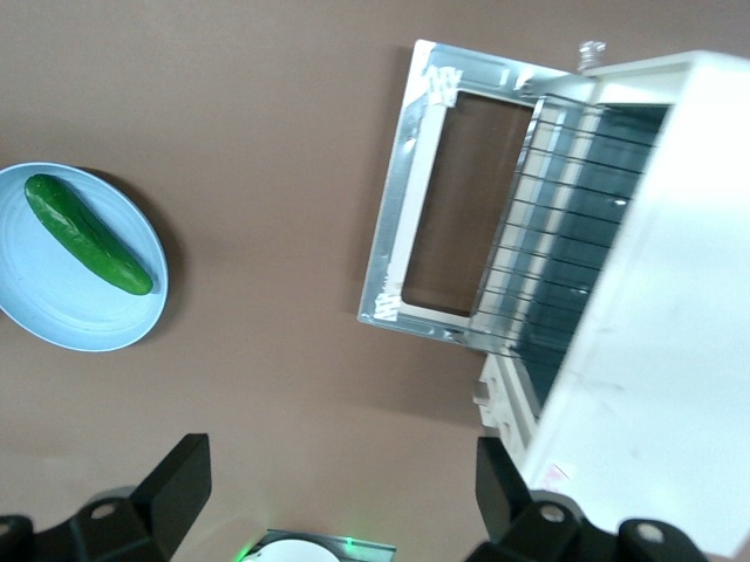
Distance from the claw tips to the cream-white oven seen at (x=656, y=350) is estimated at 25.5 cm.
